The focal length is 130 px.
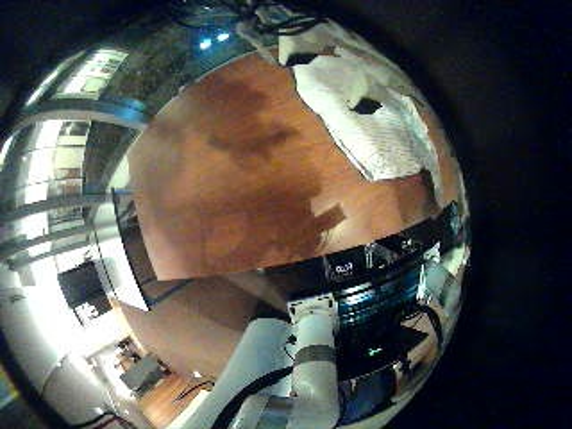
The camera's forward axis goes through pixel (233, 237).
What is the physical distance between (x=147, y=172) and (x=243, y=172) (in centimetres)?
38.3

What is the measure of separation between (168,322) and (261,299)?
1.881 metres

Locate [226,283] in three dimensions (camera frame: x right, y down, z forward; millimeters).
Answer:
(-65, 442, 1255)

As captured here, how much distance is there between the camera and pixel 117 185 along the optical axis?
2.702 ft

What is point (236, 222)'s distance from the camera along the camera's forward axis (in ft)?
1.003

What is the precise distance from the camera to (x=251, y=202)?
0.283m

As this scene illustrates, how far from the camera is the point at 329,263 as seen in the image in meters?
0.382

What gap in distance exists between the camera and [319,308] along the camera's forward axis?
295 millimetres

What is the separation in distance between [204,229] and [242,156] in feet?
0.665

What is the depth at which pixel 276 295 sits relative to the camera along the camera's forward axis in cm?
106.2

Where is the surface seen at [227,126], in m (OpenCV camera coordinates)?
(-0.012, -0.273, 0.265)

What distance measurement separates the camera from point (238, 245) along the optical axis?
0.316 meters

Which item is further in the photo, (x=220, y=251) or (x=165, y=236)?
(x=165, y=236)

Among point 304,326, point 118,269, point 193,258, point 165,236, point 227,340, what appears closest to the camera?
point 304,326

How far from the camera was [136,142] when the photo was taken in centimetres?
42.5

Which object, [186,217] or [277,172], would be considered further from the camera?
[186,217]

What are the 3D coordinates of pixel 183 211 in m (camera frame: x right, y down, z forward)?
(-0.144, -0.075, 0.370)

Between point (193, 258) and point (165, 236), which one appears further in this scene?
point (165, 236)

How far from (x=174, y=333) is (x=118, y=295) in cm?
163.2

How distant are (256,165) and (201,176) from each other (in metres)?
0.146

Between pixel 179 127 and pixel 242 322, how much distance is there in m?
1.597

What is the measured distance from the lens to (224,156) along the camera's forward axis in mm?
286

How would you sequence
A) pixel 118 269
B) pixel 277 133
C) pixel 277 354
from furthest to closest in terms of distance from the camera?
pixel 118 269
pixel 277 354
pixel 277 133
